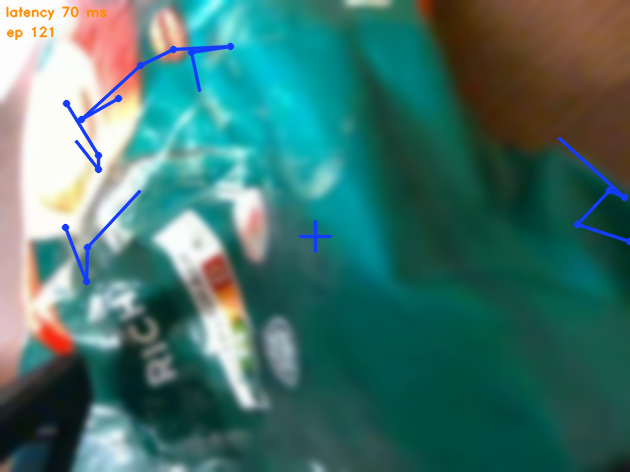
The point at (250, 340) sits 3.5 inches from the camera.
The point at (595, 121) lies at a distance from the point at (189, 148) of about 4.0 inches.
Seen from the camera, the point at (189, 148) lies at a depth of 3.6 inches.
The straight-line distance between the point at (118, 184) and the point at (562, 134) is 4.5 inches.
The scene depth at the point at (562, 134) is 4.4 inches.
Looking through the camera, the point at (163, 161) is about 3.7 inches away.
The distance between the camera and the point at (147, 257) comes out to 3.7 inches.
